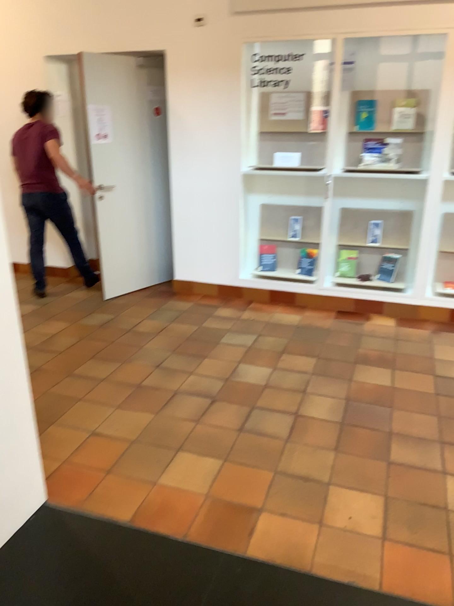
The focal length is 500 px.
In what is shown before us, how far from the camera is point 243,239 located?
15.8 feet

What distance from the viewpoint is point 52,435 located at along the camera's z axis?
2.59 meters

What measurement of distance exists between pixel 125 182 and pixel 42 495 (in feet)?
9.79

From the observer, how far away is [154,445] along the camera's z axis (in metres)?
2.53

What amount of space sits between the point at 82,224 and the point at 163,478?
10.1ft

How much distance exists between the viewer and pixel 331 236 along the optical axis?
4340mm

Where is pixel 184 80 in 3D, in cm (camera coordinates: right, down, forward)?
(-35, -181, 423)

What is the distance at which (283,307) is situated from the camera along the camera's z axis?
430 cm

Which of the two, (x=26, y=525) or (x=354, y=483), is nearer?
(x=26, y=525)

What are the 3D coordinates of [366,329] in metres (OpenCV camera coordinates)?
(1.10, 0.26, 3.93)

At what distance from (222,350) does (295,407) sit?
846 millimetres

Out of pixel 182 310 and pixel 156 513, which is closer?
pixel 156 513

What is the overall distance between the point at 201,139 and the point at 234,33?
2.85 ft

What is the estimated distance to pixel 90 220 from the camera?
4.77m

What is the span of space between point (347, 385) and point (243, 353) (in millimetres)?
773

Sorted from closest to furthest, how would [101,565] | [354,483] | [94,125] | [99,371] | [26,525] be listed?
[101,565], [26,525], [354,483], [99,371], [94,125]

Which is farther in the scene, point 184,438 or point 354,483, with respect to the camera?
point 184,438

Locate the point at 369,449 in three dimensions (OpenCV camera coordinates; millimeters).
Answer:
(713, 765, 2508)

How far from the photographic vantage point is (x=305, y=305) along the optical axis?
4.33 m

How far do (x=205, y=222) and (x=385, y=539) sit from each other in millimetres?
3181

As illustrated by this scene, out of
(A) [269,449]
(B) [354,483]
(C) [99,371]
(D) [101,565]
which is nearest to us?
(D) [101,565]

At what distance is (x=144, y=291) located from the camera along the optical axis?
4734 mm

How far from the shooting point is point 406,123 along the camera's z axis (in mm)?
4062
